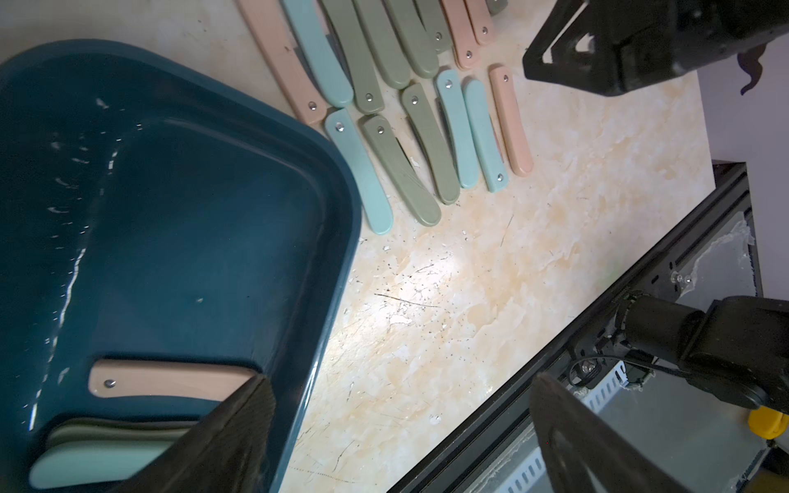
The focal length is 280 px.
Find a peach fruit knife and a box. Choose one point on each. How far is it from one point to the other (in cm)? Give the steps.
Peach fruit knife: pixel (171, 381), depth ~ 18.5 cm
Box: pixel (191, 255), depth ~ 18.7 cm
Difference across the image ~ 8.0 cm
Depth difference = 18.7 - 18.5 = 0.2 cm
Total distance = sqrt(difference across the image**2 + depth difference**2) = sqrt(8.0**2 + 0.2**2) = 8.0 cm
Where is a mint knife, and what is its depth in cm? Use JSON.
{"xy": [99, 463], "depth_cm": 15.9}
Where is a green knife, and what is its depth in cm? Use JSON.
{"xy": [119, 428], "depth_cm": 17.6}
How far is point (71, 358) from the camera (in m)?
0.169
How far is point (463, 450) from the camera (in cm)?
29.1
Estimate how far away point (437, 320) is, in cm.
27.0
